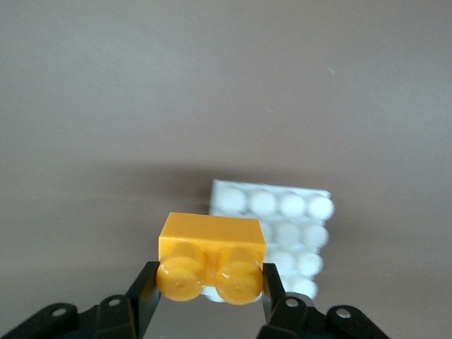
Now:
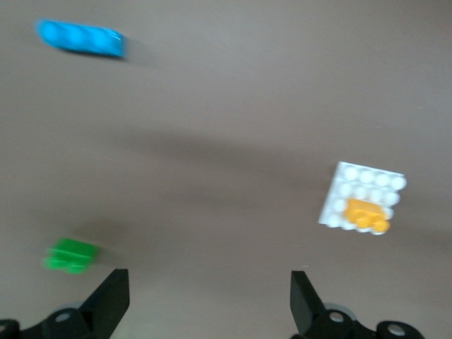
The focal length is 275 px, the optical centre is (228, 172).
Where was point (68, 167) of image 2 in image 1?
out of view
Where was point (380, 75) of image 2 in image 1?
[258, 27]
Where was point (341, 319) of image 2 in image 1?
on the gripper
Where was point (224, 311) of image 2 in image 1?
out of view
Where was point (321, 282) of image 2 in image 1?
out of view
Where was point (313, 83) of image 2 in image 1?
[138, 47]
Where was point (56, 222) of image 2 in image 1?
out of view
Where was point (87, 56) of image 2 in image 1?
out of view
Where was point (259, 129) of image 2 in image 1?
[52, 140]
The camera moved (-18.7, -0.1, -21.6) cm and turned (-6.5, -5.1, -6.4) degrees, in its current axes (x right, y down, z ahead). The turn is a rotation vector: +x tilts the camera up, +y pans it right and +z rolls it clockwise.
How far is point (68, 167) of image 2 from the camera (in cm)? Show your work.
In image 1: out of view, so can't triangulate
Depth by eye ≈ 46.6 cm
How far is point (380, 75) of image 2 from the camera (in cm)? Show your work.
In image 1: (258, 27)
Lens distortion: small
Without the rotation = (258, 27) rotated by (6.5, 5.1, 6.4) degrees = (305, -12)
Parallax in y = -12 - 75 = -87 px
Pixels from centre = -12 - 172 = -184 px
Depth = (focal length × move down - pixels from centre × move ahead) / parallax = (275 × (-0.1) - (-184) × (-21.6)) / (-87) = (-27.5 - 3974.4) / (-87) = -4001.9 / (-87) = 46.0 cm
